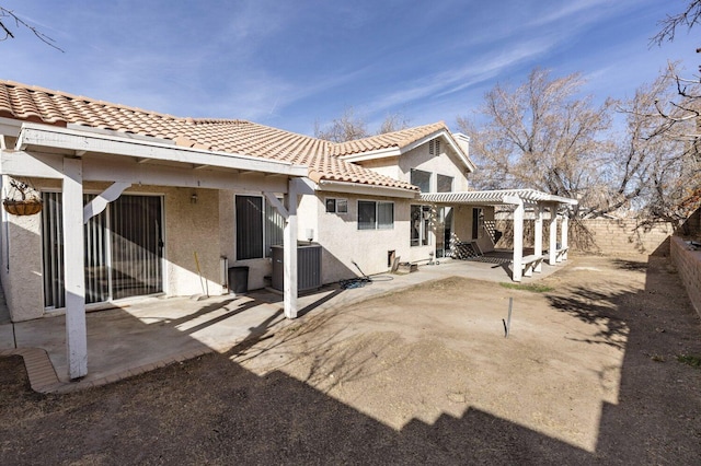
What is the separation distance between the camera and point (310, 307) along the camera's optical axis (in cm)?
795

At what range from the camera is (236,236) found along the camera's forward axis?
361 inches

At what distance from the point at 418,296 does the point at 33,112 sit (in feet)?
29.5

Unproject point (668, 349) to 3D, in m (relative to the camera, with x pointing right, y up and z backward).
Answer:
(5.33, -1.95, -5.64)

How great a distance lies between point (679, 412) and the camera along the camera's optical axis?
3734mm

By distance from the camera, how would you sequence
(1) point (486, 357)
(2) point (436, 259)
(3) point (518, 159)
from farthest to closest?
1. (3) point (518, 159)
2. (2) point (436, 259)
3. (1) point (486, 357)

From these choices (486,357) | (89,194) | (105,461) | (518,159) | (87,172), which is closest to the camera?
(105,461)

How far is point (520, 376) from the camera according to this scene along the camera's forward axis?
15.1 ft

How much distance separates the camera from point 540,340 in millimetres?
6016

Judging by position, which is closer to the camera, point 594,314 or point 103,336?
point 103,336

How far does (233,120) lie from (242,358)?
12138mm

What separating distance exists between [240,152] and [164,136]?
61.5 inches

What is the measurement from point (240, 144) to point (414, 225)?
318 inches

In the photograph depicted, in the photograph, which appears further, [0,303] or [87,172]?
[0,303]

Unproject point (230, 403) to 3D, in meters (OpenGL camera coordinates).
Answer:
(-1.39, -1.97, -3.90)

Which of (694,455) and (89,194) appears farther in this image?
(89,194)

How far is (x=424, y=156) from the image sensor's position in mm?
15062

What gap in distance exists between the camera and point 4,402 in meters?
3.84

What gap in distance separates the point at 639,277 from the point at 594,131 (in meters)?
12.7

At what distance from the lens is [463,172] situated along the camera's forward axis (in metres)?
18.3

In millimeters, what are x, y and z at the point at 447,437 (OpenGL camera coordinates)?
(954, -2011, -3320)

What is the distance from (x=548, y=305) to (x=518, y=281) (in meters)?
2.93

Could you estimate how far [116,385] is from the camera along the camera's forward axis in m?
4.28
